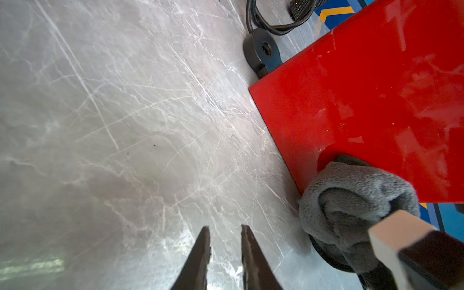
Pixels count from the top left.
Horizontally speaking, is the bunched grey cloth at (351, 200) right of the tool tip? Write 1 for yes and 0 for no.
1

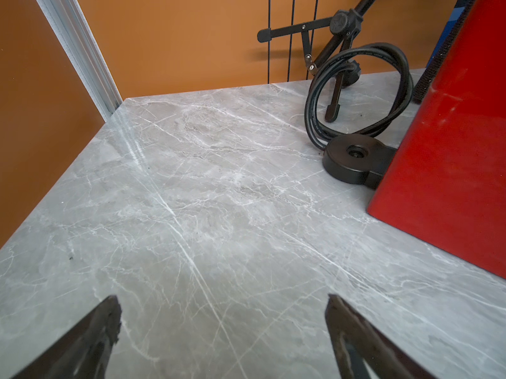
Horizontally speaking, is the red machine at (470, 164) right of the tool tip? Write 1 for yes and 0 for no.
1

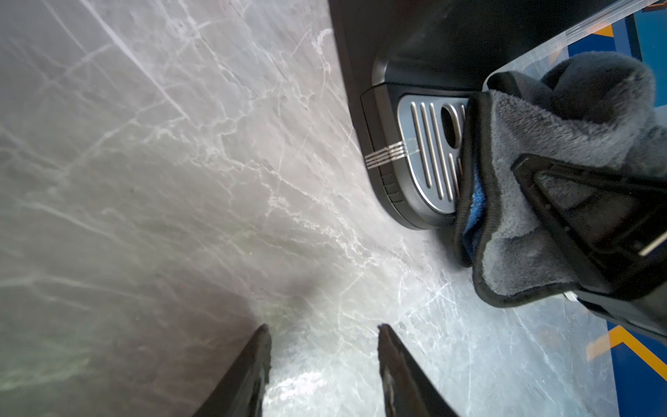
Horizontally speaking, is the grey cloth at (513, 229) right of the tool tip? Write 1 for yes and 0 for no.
1

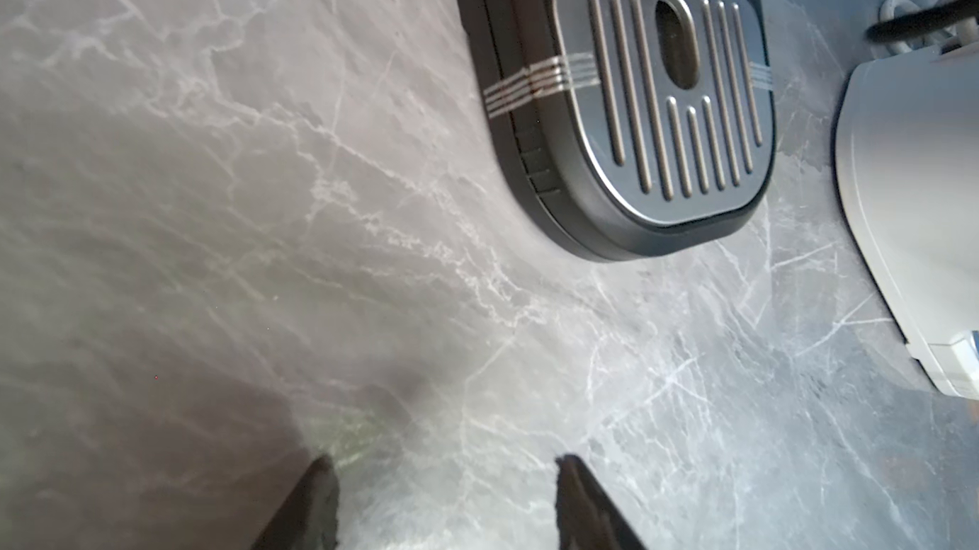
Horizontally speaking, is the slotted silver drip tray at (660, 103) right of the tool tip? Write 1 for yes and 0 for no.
1

